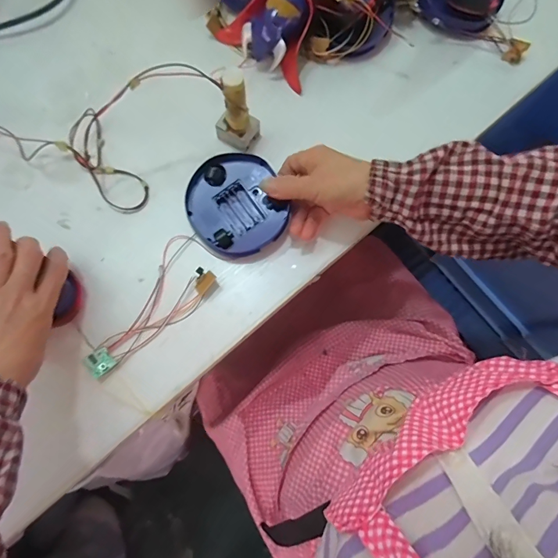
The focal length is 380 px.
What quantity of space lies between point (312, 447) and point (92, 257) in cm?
32.7

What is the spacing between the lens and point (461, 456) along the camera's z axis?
0.822 ft

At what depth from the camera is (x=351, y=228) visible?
16.42 inches

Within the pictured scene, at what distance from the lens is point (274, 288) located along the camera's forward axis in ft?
1.36

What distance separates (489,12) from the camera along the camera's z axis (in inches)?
18.33

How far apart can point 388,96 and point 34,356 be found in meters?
0.49

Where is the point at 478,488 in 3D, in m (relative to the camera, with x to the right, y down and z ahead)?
(0.120, 0.127, 0.228)

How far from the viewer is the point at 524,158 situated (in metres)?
0.32

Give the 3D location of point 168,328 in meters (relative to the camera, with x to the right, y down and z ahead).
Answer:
(-0.115, 0.051, 0.393)

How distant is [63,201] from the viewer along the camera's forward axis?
0.42 m

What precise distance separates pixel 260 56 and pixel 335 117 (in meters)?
0.12

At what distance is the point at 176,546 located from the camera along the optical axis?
3.154ft

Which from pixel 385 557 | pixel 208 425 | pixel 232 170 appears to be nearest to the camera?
pixel 385 557

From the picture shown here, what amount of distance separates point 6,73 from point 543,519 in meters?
0.65

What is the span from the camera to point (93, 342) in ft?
1.25

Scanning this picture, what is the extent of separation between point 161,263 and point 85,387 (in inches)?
5.68

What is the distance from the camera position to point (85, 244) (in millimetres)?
412

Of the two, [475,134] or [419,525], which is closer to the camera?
[419,525]

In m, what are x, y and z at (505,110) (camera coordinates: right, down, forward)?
(0.298, -0.222, 0.497)

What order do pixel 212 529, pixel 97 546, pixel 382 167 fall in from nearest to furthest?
pixel 382 167, pixel 97 546, pixel 212 529

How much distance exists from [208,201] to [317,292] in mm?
257

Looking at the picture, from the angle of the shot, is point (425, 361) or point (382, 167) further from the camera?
point (425, 361)

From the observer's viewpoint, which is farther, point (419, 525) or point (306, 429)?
point (306, 429)
